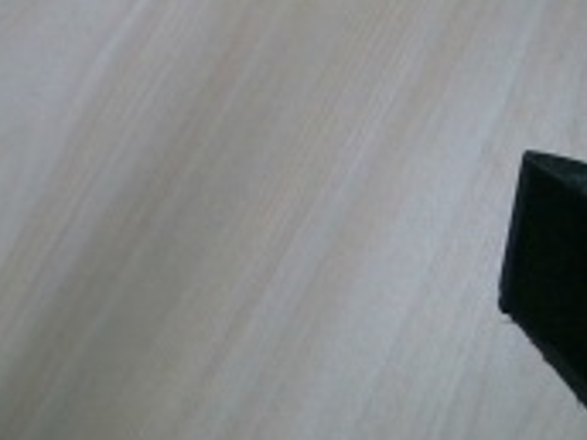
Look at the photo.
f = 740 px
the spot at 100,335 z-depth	21.4 cm
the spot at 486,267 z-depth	24.7 cm
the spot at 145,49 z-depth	23.4 cm
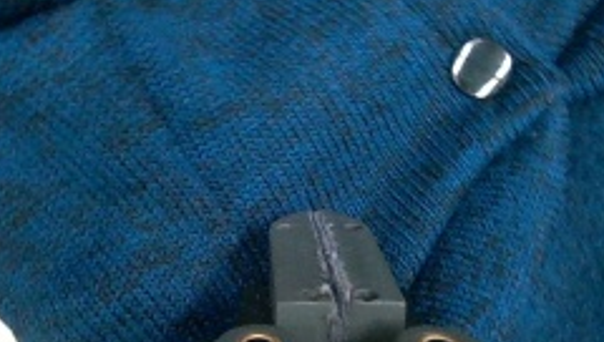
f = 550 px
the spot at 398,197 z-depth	10.0 cm
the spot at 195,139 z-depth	9.7 cm
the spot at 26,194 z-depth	9.2 cm
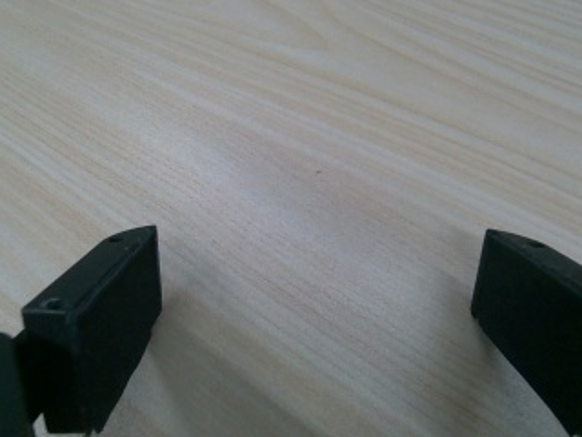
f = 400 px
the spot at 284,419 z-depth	9.2 cm
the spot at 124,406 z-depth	9.2 cm
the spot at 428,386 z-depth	9.6 cm
